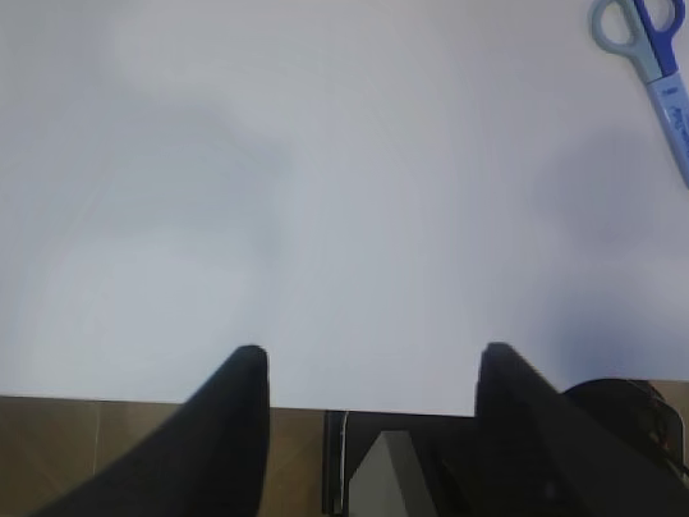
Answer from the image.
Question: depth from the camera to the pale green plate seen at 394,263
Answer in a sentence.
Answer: There isn't a pale green plate in this view.

